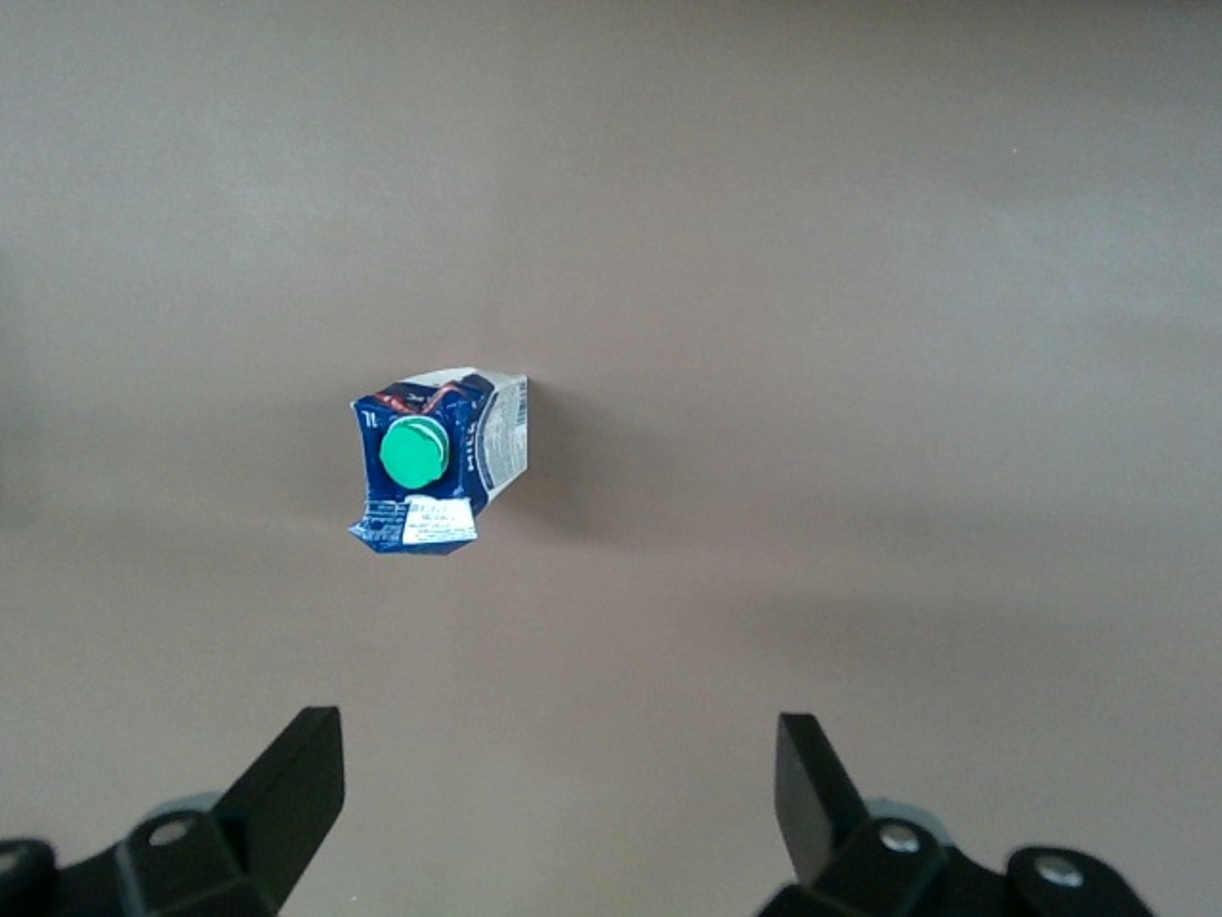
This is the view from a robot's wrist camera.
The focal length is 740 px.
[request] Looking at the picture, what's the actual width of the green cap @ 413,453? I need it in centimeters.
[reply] 3.3 centimeters
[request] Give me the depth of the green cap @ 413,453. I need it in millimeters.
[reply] 351 millimeters
